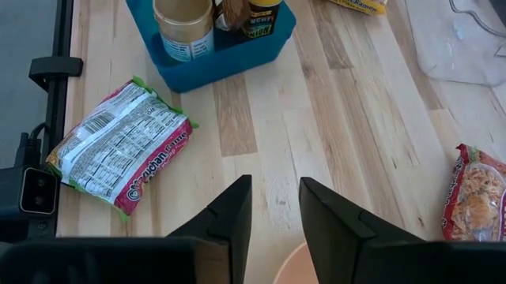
Input: If y counts upward from the bottom of the image, does min(y of the yellow-lidded jar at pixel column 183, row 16, y of the packet at pixel column 129, row 138) equal the y of the yellow-lidded jar?
Output: No
Input: Starting from the centre of the picture, which direction leads away from the packet at pixel column 129, row 138, right or left?
Output: Right
Input: Is the right half of the image free of the packet at pixel column 129, row 138?
Output: Yes
Input: A horizontal line sweeps up the photo from the bottom edge. Which of the packet at pixel column 129, row 138 or the yellow-lidded jar does it touch first?
Output: The packet
